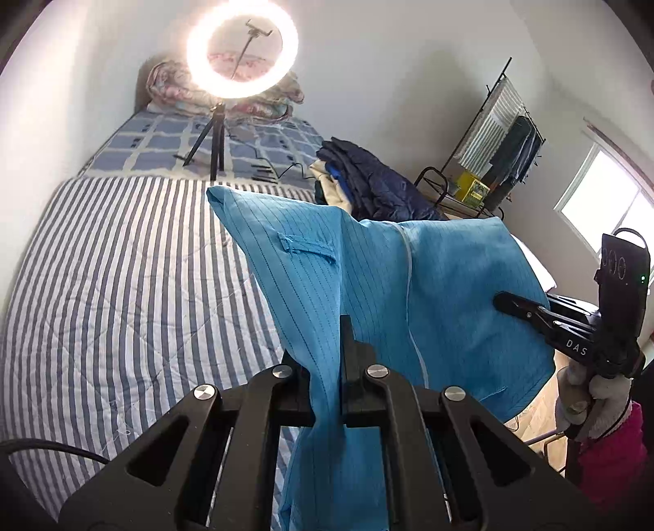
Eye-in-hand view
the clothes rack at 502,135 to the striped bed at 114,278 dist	2904 millimeters
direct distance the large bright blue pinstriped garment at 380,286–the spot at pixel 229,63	657 millimeters
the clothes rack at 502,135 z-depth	1851 millimeters
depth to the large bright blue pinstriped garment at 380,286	174 millimeters
